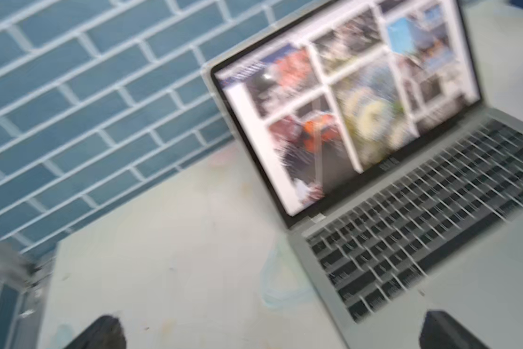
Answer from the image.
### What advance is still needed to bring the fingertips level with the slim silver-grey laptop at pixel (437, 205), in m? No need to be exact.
~0.22 m

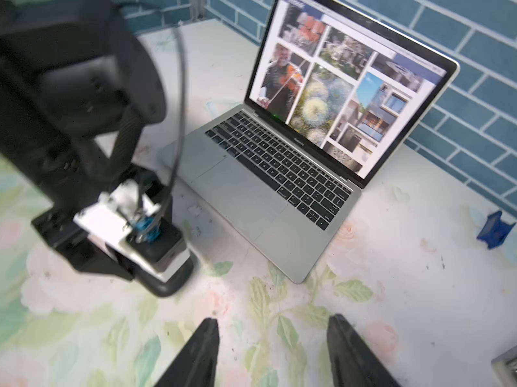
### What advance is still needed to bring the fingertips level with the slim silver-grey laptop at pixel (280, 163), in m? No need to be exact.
~0.34 m

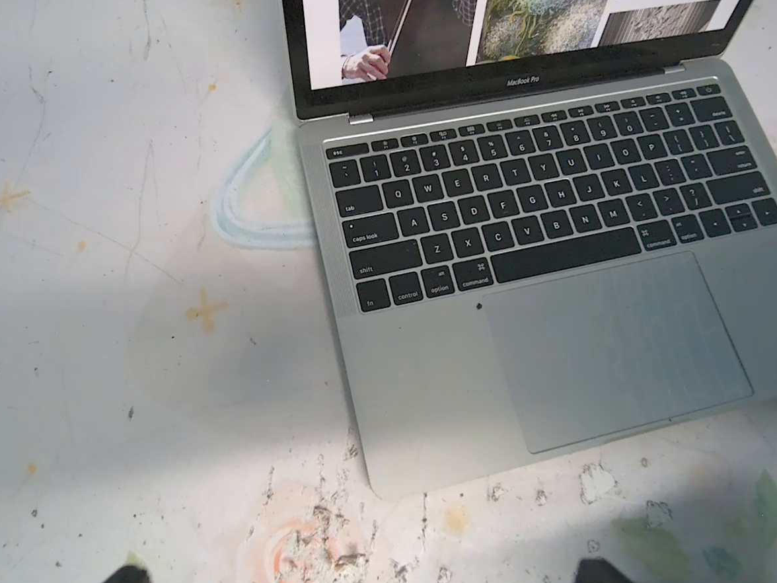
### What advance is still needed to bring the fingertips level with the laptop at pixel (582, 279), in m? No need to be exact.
~0.18 m

